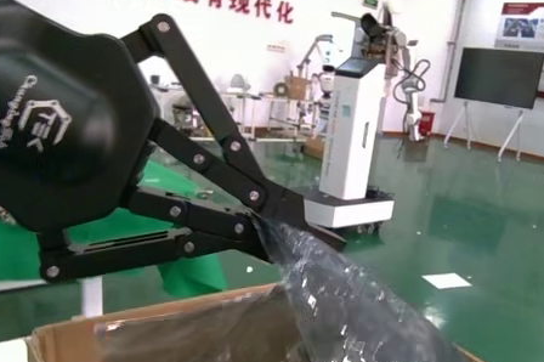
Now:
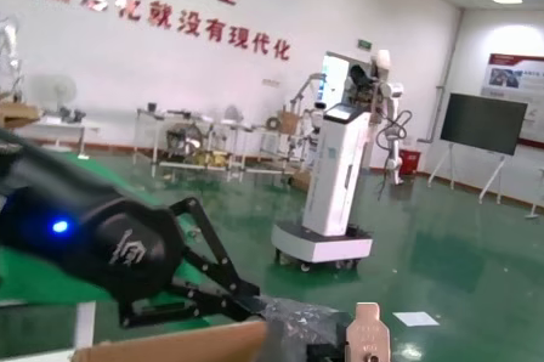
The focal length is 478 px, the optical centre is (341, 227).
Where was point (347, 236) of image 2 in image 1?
[368, 198]
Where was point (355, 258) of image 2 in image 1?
[376, 221]
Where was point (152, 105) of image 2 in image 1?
[155, 77]
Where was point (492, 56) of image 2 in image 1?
[505, 5]
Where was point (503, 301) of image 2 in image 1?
[533, 260]
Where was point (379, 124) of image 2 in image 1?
[395, 77]
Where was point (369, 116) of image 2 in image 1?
[384, 68]
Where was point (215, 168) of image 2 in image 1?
hidden
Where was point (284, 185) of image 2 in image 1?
[297, 153]
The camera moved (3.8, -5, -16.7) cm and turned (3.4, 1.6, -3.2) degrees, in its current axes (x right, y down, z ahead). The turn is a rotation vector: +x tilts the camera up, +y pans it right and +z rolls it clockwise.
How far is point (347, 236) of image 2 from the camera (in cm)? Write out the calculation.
Same point in image 1: (368, 198)
Lens distortion: small
Without the rotation = (368, 198) rotated by (-3.4, -1.6, 3.2) degrees = (355, 228)
Shift in x = 355 - 347 = 8 px, too small to triangulate
Estimated depth ~ 355.2 cm
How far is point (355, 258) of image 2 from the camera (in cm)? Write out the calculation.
Same point in image 1: (376, 221)
Lens distortion: small
Without the rotation = (376, 221) rotated by (-3.4, -1.6, 3.2) degrees = (362, 251)
Shift in x = 362 - 355 = 7 px, too small to triangulate
Estimated depth ~ 359.6 cm
